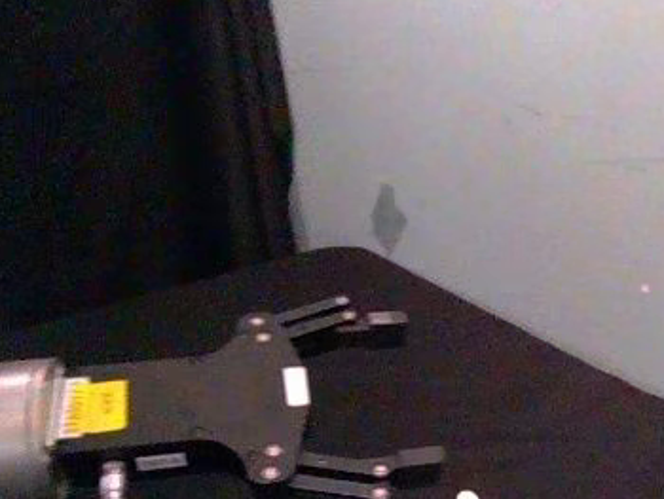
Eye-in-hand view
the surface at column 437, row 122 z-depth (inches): 26
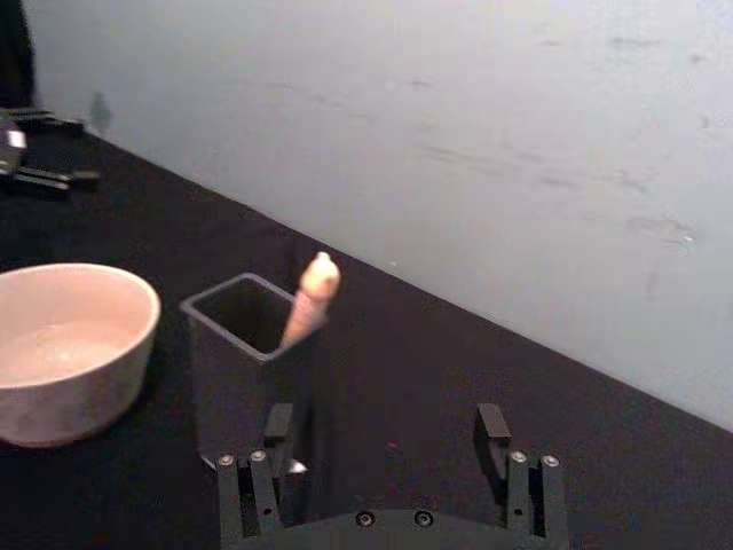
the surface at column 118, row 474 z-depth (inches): 11
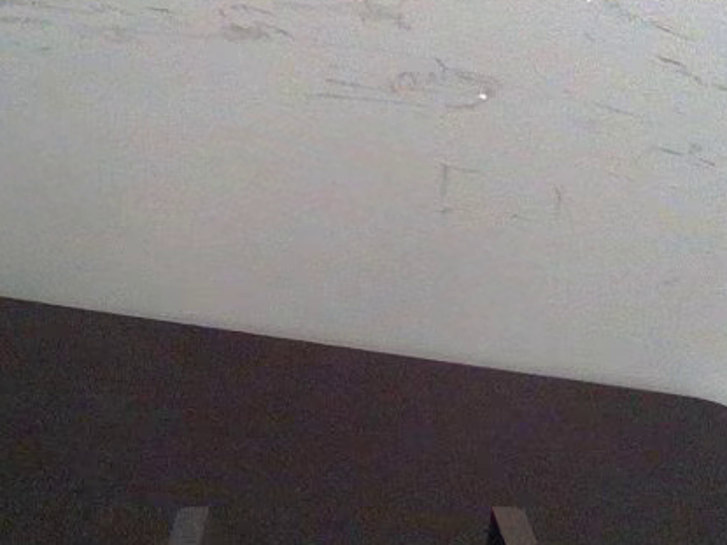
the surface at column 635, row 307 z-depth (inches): 16
